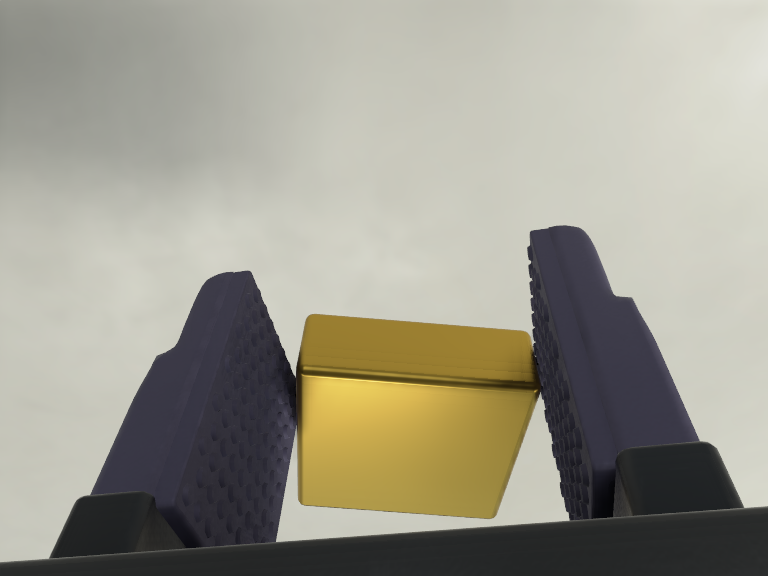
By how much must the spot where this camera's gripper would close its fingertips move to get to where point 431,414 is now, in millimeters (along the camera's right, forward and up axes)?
(6, -1, -19)

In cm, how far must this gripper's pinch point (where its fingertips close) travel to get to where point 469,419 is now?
2.5

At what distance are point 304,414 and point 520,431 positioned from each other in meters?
0.046

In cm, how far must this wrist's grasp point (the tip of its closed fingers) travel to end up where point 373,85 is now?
11.4

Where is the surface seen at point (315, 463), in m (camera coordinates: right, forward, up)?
(-0.016, 0.143, -0.040)

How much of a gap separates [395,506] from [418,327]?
1.90 inches

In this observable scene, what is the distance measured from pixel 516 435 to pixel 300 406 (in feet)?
0.153

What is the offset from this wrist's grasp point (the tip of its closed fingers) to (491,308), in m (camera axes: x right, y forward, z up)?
(0.044, 0.145, -0.002)

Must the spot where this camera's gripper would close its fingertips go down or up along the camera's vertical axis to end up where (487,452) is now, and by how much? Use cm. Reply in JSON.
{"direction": "down", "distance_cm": 2.9}

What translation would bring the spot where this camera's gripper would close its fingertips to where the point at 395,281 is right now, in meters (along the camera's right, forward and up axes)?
(0.001, 0.138, 0.010)

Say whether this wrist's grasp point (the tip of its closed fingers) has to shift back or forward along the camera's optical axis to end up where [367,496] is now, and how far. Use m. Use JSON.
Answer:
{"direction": "forward", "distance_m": 0.019}

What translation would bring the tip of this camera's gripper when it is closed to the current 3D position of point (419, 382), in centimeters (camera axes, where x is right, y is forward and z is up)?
(0.3, -0.6, -1.2)

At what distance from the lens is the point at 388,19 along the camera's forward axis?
0.661 feet

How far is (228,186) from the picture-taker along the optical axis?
0.795 feet

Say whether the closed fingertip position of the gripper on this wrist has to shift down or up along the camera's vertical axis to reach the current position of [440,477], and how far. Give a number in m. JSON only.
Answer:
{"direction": "down", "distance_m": 0.037}

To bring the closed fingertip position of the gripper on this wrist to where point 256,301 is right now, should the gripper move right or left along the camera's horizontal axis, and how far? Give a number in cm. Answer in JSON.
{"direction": "left", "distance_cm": 2.9}

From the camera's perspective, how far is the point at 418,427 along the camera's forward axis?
133mm

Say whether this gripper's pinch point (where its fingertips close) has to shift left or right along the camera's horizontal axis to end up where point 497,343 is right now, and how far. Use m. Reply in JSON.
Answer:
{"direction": "right", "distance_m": 0.020}

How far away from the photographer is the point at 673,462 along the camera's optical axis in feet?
0.234

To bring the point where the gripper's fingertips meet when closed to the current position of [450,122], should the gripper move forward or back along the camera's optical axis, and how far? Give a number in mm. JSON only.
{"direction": "forward", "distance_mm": 92}
